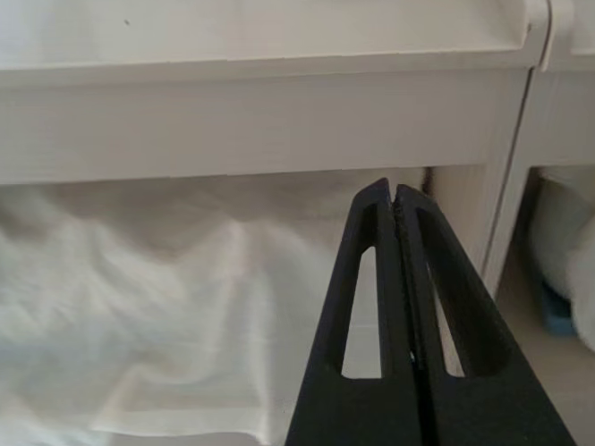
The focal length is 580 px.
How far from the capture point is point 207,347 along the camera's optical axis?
729 mm

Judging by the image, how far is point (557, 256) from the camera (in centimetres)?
74.4

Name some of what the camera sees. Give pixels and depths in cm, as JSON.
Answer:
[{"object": "white cloth", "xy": [64, 318], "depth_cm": 74.2}]

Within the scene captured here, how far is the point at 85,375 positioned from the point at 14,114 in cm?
46.3

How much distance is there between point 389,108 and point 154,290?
16.22 inches

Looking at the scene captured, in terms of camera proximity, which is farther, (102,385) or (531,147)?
(102,385)

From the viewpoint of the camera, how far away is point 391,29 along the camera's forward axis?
1.305 ft

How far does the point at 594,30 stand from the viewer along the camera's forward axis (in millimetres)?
382

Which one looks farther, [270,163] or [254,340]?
[254,340]

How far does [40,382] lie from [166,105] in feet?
1.729

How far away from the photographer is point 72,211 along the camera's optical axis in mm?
702

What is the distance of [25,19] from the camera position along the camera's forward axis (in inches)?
17.38

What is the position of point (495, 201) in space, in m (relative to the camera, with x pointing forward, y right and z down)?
(0.482, 0.168, -0.019)

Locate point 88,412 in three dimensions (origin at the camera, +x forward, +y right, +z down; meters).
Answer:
(0.759, -0.265, 0.241)

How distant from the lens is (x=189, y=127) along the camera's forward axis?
0.424m

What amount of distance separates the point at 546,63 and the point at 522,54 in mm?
17

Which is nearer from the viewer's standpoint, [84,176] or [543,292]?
[84,176]

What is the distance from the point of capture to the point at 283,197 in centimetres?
68.9
